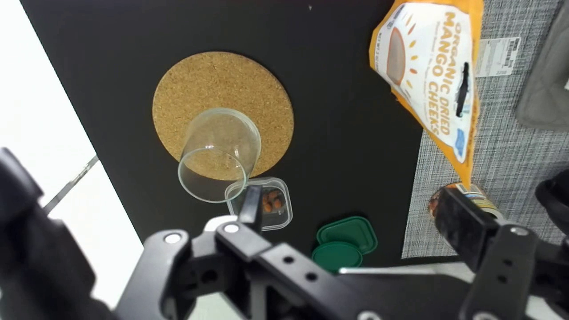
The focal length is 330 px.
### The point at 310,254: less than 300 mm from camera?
Nope

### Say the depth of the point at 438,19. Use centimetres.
25.8 cm

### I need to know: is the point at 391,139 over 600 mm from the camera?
Nope

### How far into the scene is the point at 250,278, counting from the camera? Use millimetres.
98 mm

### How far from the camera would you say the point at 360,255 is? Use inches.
21.8 in

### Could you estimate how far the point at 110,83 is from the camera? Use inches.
16.1 in

